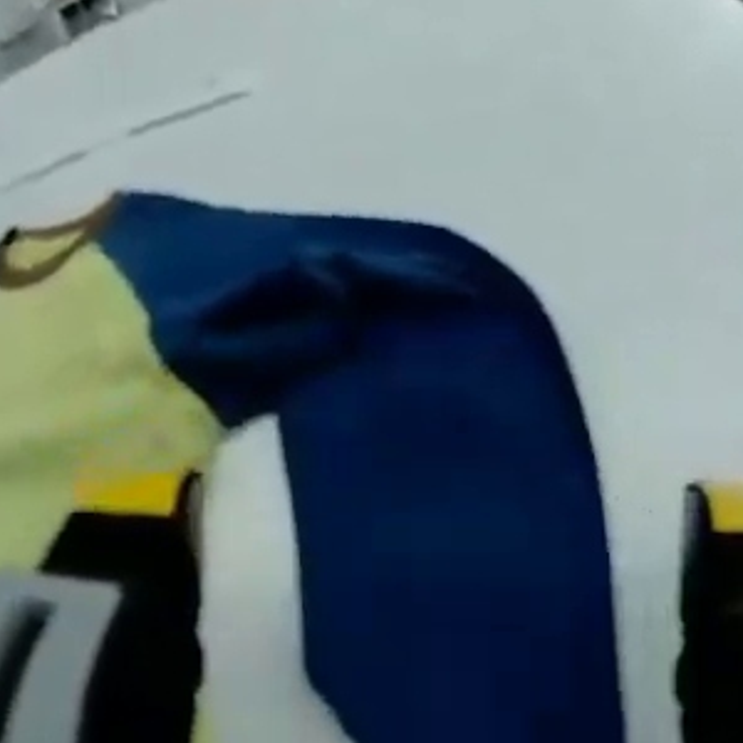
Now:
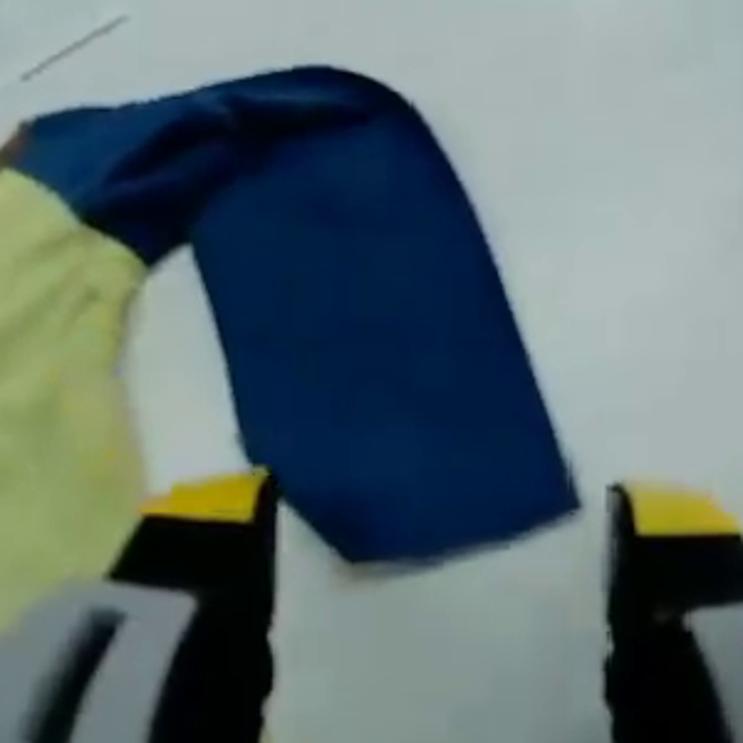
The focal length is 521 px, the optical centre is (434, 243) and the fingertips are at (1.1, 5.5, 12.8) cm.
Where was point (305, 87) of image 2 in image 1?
[420, 254]
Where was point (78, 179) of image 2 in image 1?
[164, 293]
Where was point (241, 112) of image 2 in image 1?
[350, 282]
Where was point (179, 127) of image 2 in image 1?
[281, 283]
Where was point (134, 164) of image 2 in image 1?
[226, 309]
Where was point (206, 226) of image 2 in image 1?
[296, 409]
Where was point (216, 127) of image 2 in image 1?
[321, 297]
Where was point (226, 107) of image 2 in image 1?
[335, 275]
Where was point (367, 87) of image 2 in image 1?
[486, 265]
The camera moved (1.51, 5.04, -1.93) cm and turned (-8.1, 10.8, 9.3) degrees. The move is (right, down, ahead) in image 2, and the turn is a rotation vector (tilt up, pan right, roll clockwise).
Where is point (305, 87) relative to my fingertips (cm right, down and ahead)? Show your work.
Match in image 1: (420, 254)
Lens distortion: too large to triangulate
Estimated depth ≈ 21.9 cm
Right of the camera ≈ -5.7 cm
Down from the camera ≈ -6.9 cm
From the fingertips = (right, down, depth) - fingertips = (-5.7, -6.9, 21.9) - (1.1, 5.5, 12.8) = (-6.8, -12.4, 9.1) cm
Is that point where the fingertips would close? no
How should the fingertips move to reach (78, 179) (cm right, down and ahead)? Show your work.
Match in image 1: (164, 293)
Lens distortion: too large to triangulate
Estimated depth ≈ 22.9 cm
Right of the camera ≈ -19.0 cm
Down from the camera ≈ -3.4 cm
From the fingertips = (right, down, depth) - fingertips = (-19.0, -3.4, 22.9) - (1.1, 5.5, 12.8) = (-20.1, -8.9, 10.1) cm
Is that point where the fingertips would close? no
